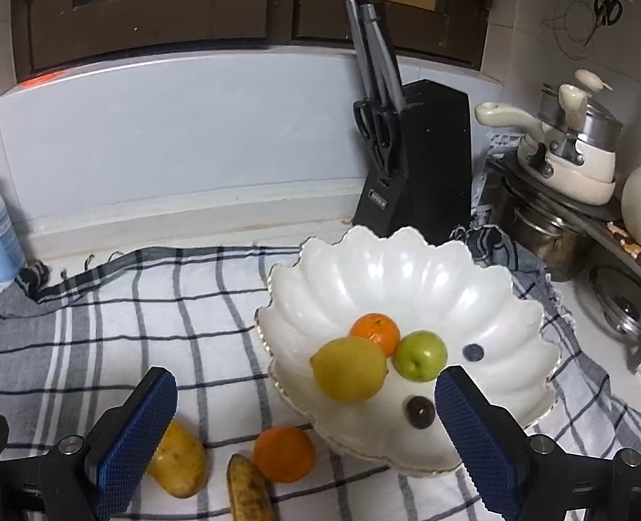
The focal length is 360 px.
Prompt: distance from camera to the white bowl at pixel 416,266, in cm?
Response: Estimated at 41.1 centimeters.

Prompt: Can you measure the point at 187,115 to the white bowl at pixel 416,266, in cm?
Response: I'd say 33.9 centimeters.

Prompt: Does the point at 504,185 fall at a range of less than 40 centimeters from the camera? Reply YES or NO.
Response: NO

